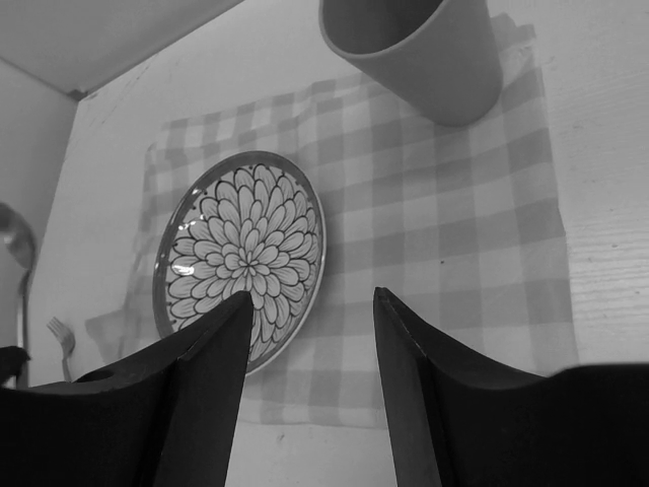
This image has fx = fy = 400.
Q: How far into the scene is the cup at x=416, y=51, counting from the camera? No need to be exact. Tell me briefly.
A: The scene depth at the cup at x=416, y=51 is 200 millimetres.
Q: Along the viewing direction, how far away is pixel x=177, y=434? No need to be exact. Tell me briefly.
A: The photo places pixel x=177, y=434 at a depth of 74 millimetres.
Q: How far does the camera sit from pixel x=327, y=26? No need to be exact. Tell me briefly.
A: The photo places pixel x=327, y=26 at a depth of 229 millimetres.
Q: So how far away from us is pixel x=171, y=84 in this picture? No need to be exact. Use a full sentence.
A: The distance between the camera and pixel x=171, y=84 comes out to 569 millimetres.
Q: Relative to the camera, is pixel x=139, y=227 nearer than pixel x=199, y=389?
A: no
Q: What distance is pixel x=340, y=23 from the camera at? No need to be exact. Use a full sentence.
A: Relative to the camera, pixel x=340, y=23 sits at a depth of 237 millimetres.
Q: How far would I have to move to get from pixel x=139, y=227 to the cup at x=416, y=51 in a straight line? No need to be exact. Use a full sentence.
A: Taking depth into account, pixel x=139, y=227 and the cup at x=416, y=51 are 419 millimetres apart.
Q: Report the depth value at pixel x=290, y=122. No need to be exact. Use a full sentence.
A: The estimated depth of pixel x=290, y=122 from the camera is 397 millimetres.
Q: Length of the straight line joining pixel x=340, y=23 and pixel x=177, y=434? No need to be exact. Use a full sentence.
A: The segment joining pixel x=340, y=23 and pixel x=177, y=434 has a length of 236 millimetres.
